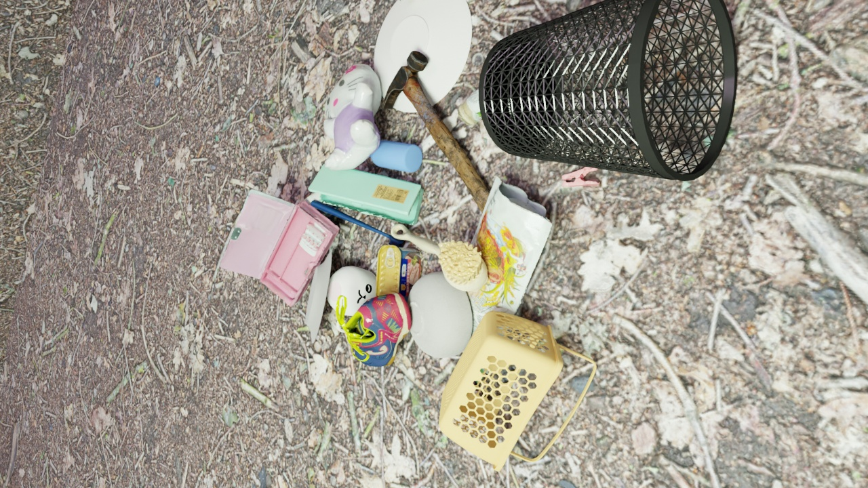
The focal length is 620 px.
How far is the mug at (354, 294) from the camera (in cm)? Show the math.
Opposite edges: (347, 266), (347, 317)
True span parallel to the image plane ≈ 9.3 cm
Apparent span = 317 - 266 = 51 px
Distance = focal length · true span / apparent span = 620 · 9.3 / 51 = 113.1 cm
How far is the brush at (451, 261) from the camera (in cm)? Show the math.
Opposite edges: (397, 224), (478, 291)
True span parallel to the image plane ≈ 16.2 cm
Apparent span = √((478 - 397)² + (291 - 224)²) = 105 px
Distance = focal length · true span / apparent span = 620 · 16.2 / 105 = 95.7 cm
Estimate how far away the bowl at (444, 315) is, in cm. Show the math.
Opposite edges: (440, 272), (440, 358)
True span parallel to the image plane ≈ 13.5 cm
Apparent span = 358 - 272 = 86 px
Distance = focal length · true span / apparent span = 620 · 13.5 / 86 = 97.3 cm
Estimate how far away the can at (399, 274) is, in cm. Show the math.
Opposite edges: (404, 248), (405, 298)
True span parallel to the image plane ≈ 8.4 cm
Apparent span = √((405 - 404)² + (298 - 248)²) = 50 px
Distance = focal length · true span / apparent span = 620 · 8.4 / 50 = 104.2 cm
